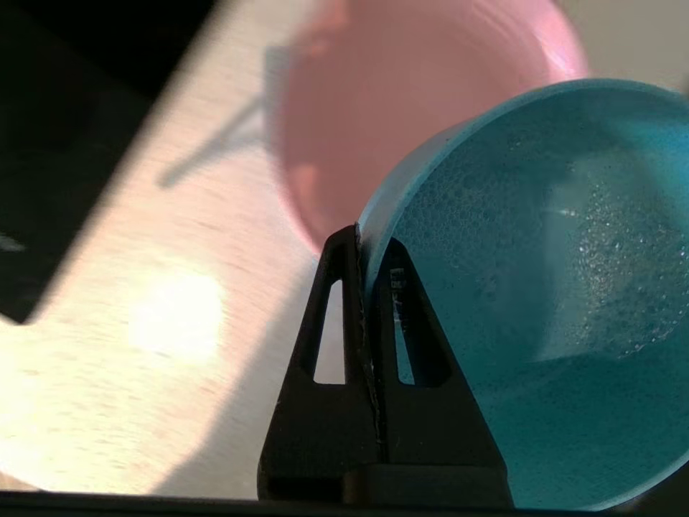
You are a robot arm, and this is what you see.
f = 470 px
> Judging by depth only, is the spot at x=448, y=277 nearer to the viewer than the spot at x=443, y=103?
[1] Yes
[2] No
1
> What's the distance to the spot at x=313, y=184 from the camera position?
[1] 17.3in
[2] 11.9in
2
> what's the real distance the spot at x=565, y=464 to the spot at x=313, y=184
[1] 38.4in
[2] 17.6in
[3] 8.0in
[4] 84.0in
3
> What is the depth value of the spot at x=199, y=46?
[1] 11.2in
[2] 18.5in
1
